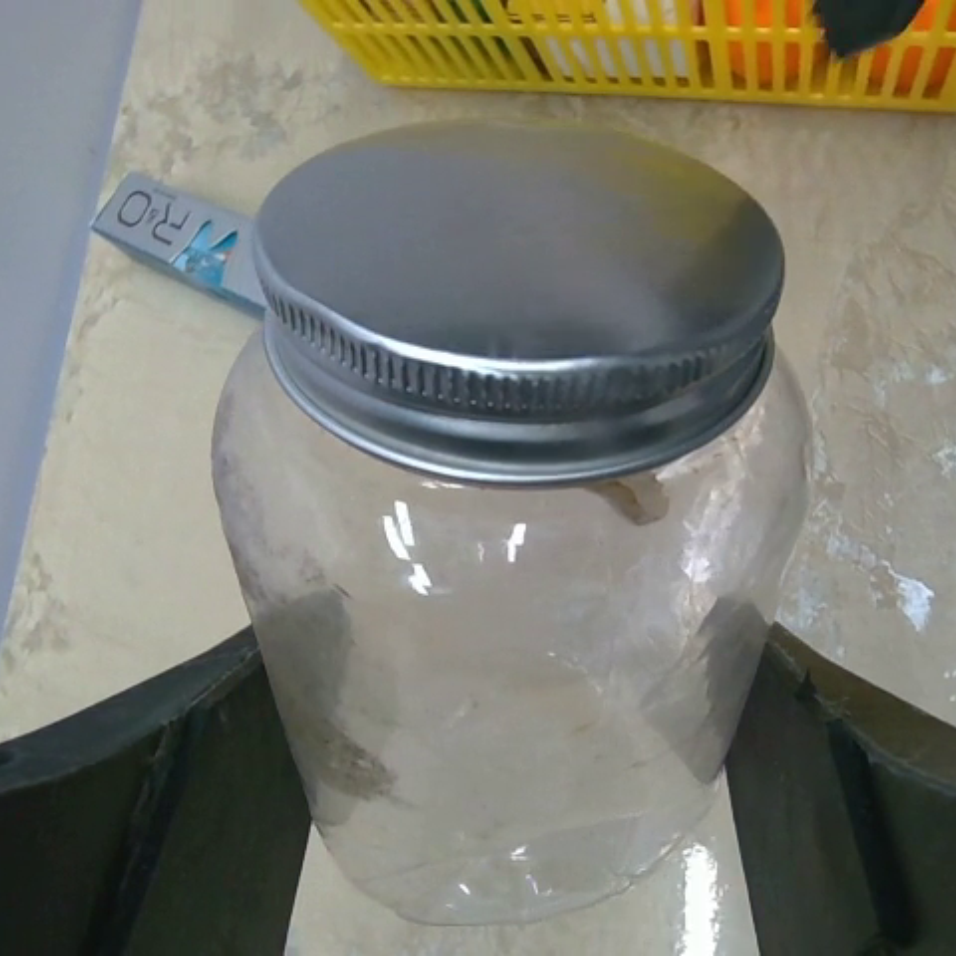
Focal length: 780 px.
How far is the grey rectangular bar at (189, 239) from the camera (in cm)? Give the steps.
Real size ≈ 5.3 cm
Endpoints: (173, 275), (207, 201)
Size in the image = √((207 - 173)² + (275 - 201)²) = 81 px
Distance from the camera = focal length · real size / size in the image = 780 · 5.3 / 81 = 51.0 cm
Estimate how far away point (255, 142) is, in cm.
55.7
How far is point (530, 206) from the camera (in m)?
0.078
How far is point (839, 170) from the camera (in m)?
0.424
